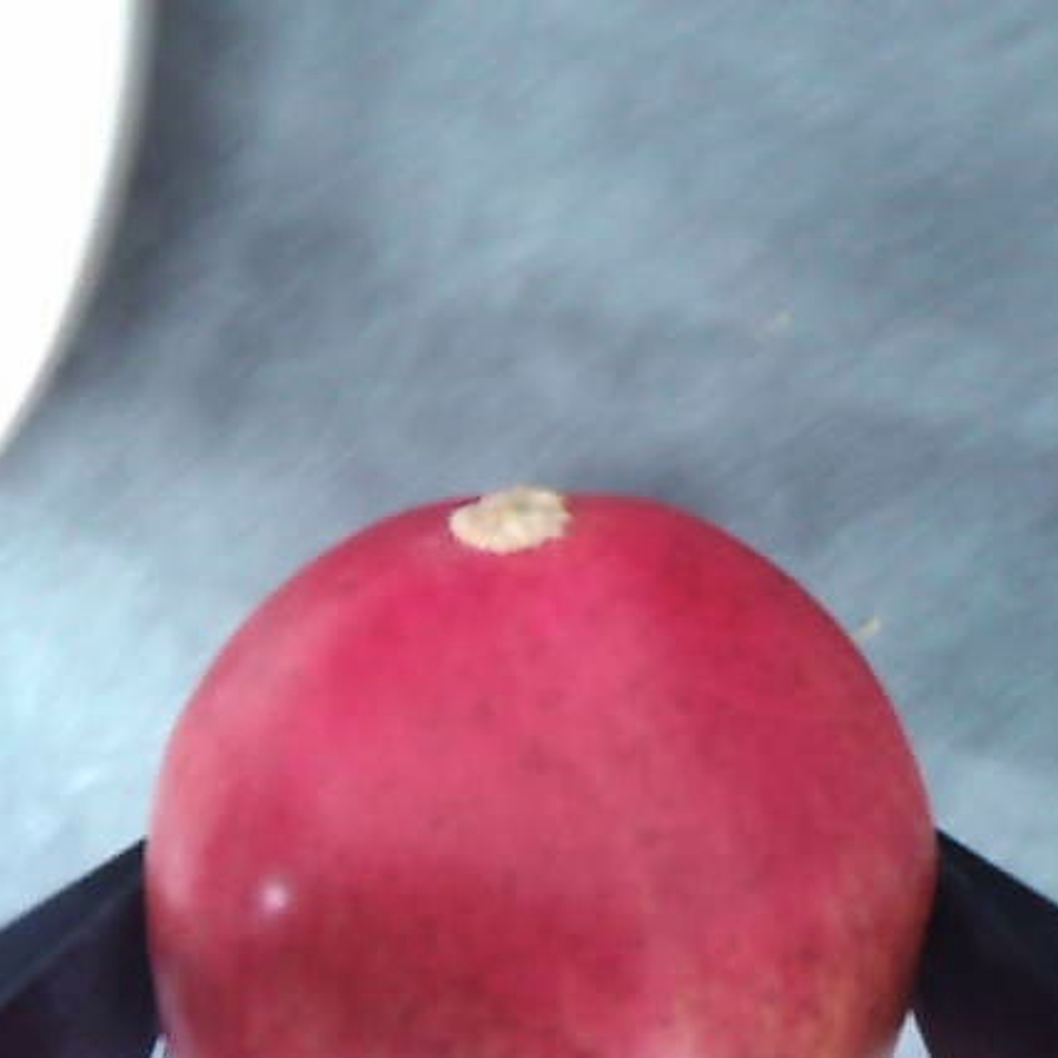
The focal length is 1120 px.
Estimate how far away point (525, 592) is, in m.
0.092
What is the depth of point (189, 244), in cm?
14.6
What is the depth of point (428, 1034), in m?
0.079
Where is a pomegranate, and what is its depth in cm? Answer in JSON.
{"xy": [542, 843], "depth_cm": 8.1}
